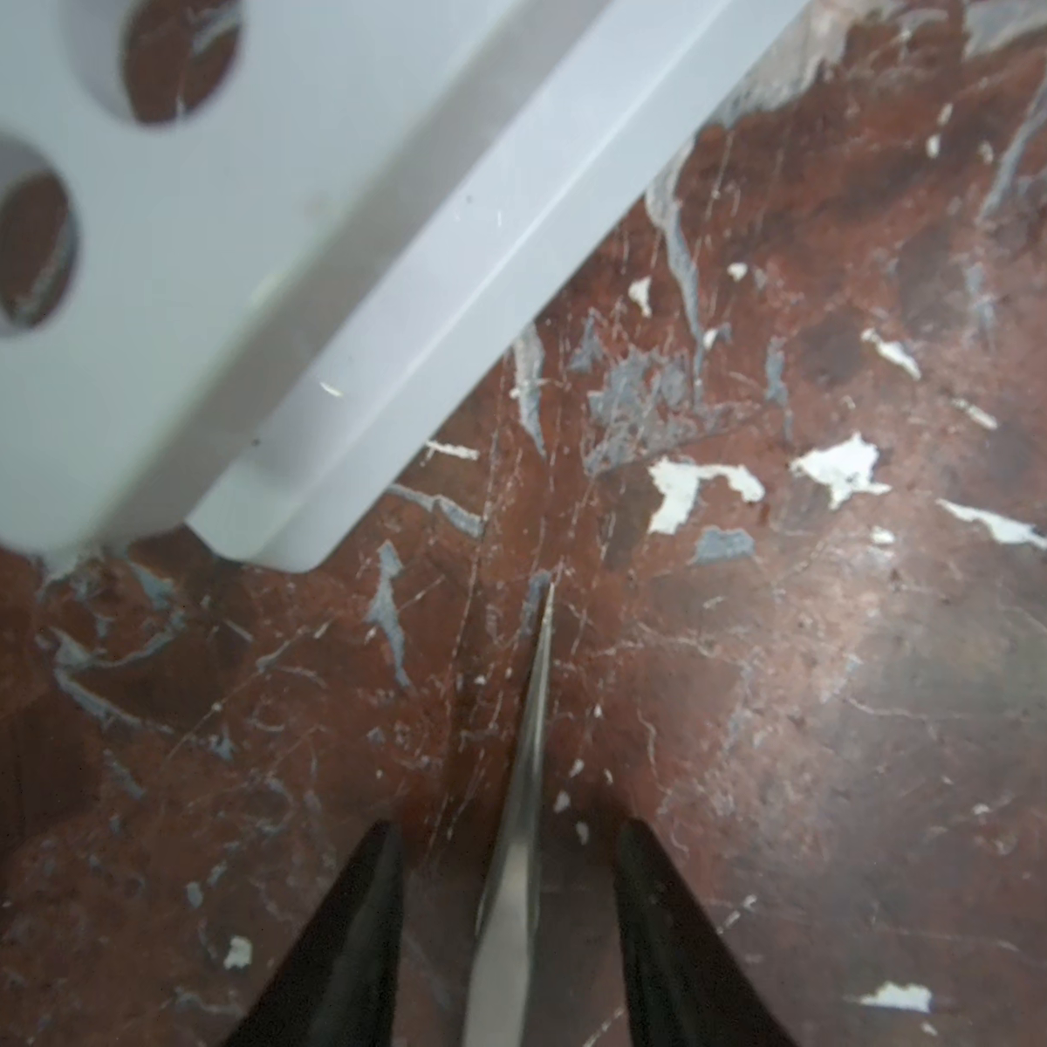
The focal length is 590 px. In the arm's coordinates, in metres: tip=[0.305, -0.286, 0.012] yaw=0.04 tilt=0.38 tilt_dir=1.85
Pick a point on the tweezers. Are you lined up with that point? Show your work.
Tweezers: pixel (537, 697)
Where the gripper would land: (509, 843)
Error right in the image ≈ 0.005 m
Error up in the image ≈ 0.024 m
Image right, in the arm's axes = (cos(yaw), sin(yaw)) = (cos(0.04), sin(0.04)) = (0.999, 0.040)
Image up, in the arm's axes = (-sin(yaw), cos(yaw)) = (-0.040, 0.999)
Move = error right × image right + error up × image up = 0.005 × (0.999, 0.040) + 0.024 × (-0.040, 0.999) = (0.004, 0.024) m
New position = tip + move = (0.305, -0.286) + (0.004, 0.024) = (0.309, -0.262) m
Distance to move = √(0.004² + 0.024²) = 0.024 m
Lined up (within 0.02 m)? 0.024 ≥ 0.02, so no
